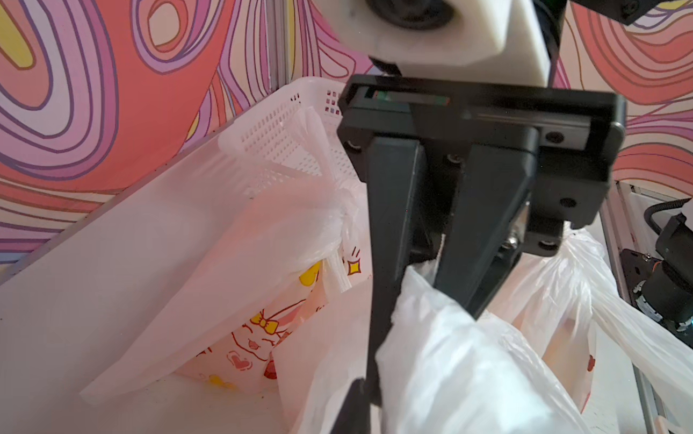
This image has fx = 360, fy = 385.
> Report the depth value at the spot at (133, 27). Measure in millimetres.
The camera is separated from the spot at (133, 27) by 536 mm.
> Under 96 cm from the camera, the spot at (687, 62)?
Yes.
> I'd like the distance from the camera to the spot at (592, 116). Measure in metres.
From where the picture was taken, the spot at (592, 116) is about 0.105 m away.
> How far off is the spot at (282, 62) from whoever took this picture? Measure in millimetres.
In camera coordinates, the spot at (282, 62) has a depth of 841 mm.
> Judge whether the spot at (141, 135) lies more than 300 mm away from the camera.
Yes.
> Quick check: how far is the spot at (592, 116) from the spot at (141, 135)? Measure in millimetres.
The 3D distance between the spot at (592, 116) and the spot at (141, 135) comes to 639 mm.
